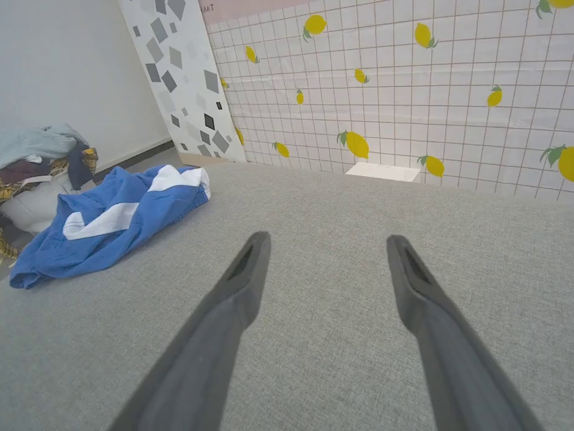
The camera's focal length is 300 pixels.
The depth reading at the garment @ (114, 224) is 14.9 inches.
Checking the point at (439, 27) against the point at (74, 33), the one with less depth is the point at (439, 27).
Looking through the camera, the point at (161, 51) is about 51.2 inches away.
